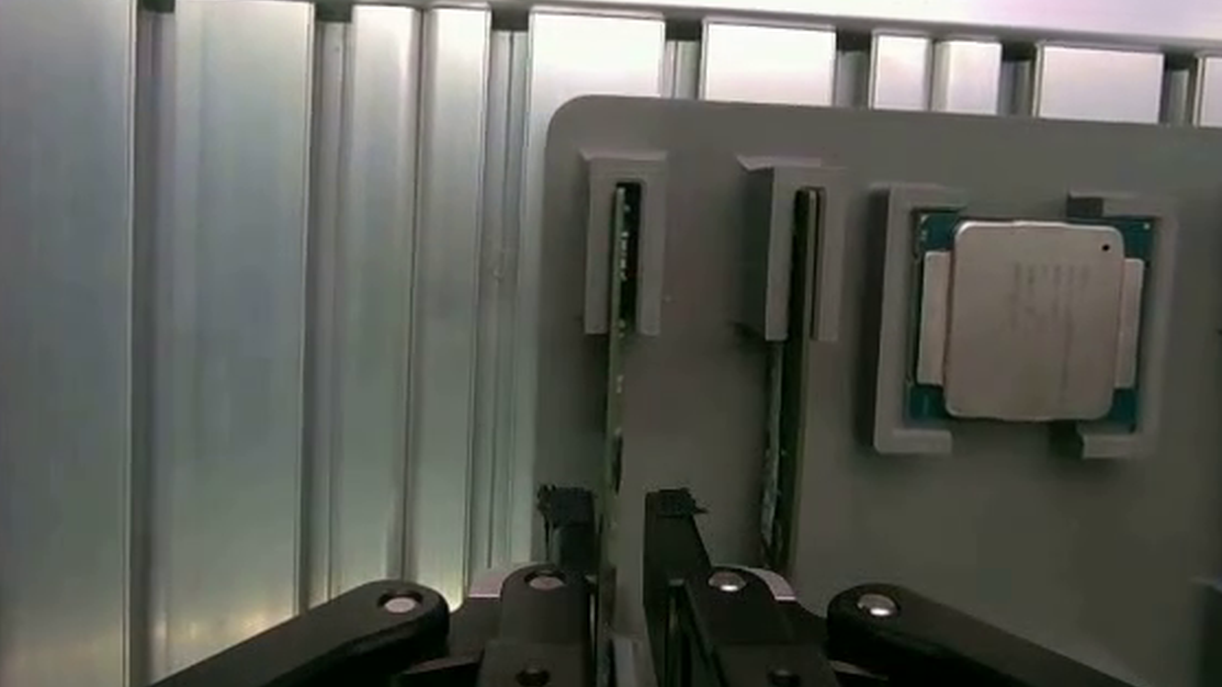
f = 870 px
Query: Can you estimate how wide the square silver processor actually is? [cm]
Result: 4.4 centimeters
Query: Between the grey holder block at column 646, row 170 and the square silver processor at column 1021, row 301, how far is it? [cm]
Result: 8.6 centimeters
